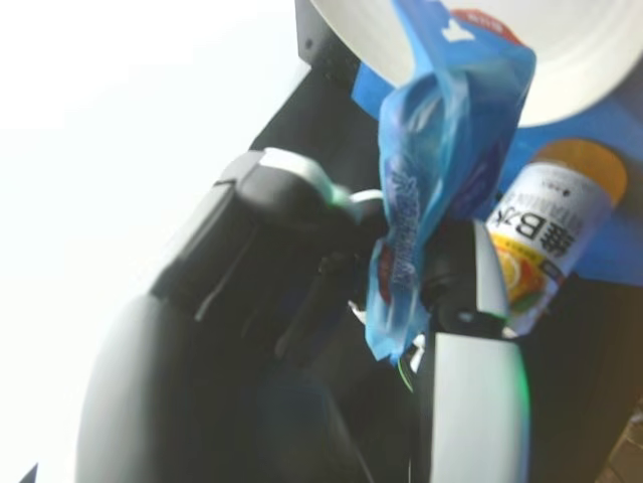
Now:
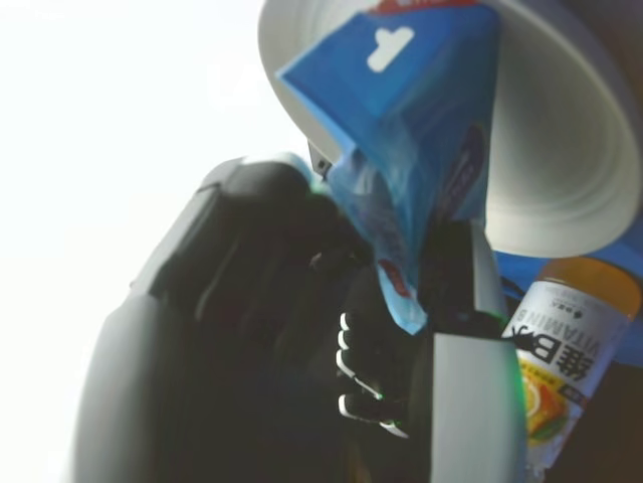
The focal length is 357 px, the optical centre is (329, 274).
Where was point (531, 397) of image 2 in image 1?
[512, 272]
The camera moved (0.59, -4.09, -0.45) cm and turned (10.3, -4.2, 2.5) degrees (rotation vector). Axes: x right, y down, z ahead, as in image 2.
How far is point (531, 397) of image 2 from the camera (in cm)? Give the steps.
In image 1: (512, 272)
Lens distortion: too large to triangulate
Depth ≈ 19.1 cm
